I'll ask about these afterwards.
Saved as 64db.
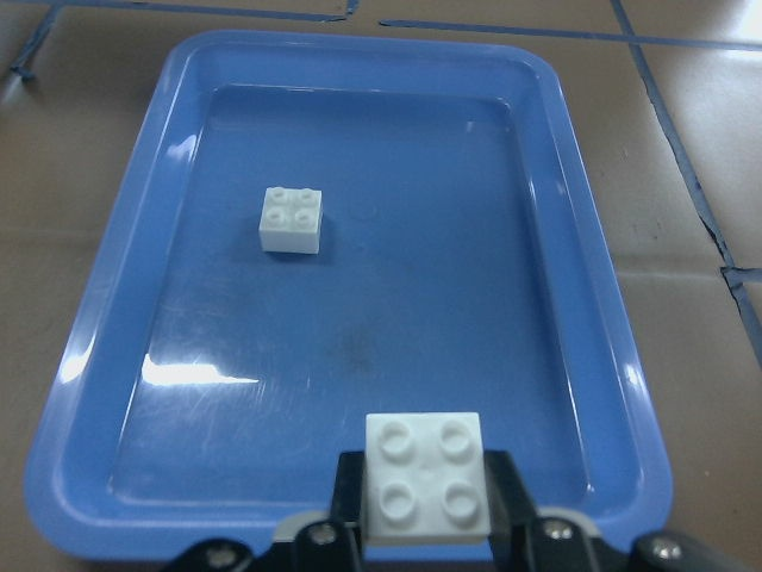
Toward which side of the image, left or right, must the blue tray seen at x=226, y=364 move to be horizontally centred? right
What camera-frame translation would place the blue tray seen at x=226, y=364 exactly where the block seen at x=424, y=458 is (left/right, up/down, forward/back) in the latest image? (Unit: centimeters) right 9.1 cm / down 0.6 cm / back 13.0 cm
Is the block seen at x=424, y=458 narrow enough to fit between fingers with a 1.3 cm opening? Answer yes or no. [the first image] no
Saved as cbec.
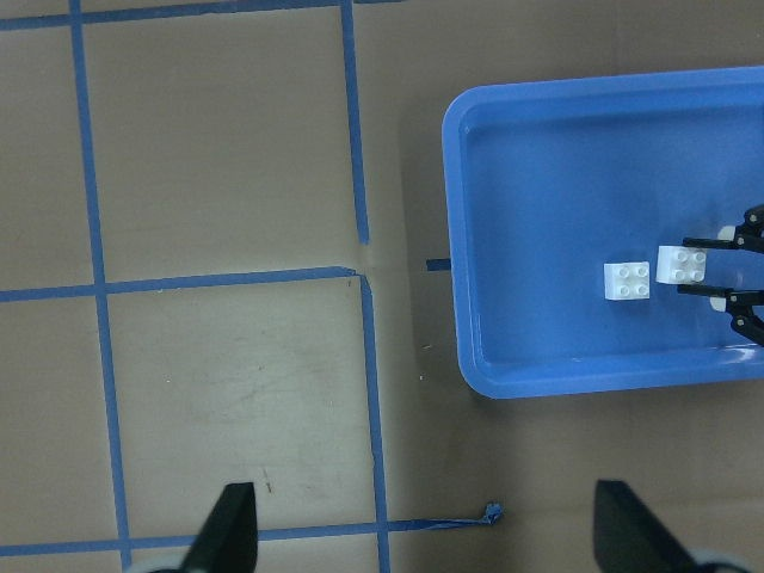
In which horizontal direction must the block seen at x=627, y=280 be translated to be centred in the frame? left
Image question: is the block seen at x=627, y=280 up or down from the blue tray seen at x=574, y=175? down
